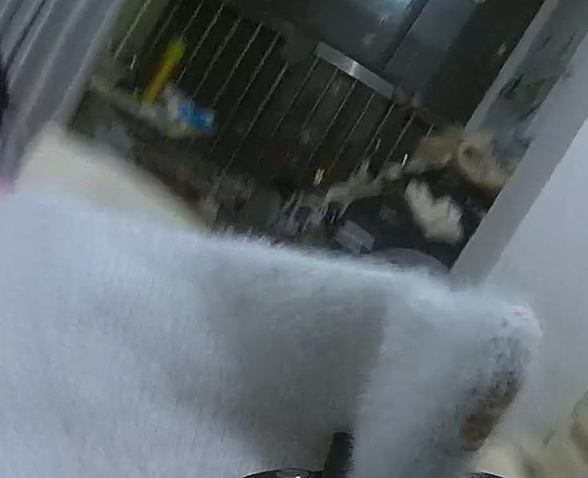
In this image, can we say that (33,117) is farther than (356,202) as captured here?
No

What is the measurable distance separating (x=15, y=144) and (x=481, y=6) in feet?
8.22

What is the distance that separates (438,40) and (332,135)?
765mm

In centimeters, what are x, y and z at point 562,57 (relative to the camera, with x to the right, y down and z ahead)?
(114.8, -82.9, 234.2)

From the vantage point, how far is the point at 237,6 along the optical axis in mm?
2900

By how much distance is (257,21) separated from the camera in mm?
2889

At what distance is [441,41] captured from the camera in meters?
2.96

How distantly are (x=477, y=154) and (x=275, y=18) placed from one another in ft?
5.10

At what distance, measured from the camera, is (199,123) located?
2024 millimetres

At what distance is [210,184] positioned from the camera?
298.7 centimetres

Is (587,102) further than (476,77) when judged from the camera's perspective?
No

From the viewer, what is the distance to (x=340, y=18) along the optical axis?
2.93 m

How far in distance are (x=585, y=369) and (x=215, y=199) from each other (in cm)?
204.0

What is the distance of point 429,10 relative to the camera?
2.92 m

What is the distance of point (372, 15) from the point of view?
293.0 centimetres

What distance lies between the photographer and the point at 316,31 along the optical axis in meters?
2.94

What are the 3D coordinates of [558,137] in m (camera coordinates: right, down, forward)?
(0.712, -0.292, 1.497)

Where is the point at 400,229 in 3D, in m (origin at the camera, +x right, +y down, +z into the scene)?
(0.343, -0.031, 1.896)

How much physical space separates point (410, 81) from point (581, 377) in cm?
199.0

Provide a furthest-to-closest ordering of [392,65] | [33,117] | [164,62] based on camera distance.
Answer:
1. [392,65]
2. [164,62]
3. [33,117]

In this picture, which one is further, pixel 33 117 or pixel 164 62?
pixel 164 62

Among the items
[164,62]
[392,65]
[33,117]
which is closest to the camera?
[33,117]

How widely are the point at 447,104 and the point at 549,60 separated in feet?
2.12
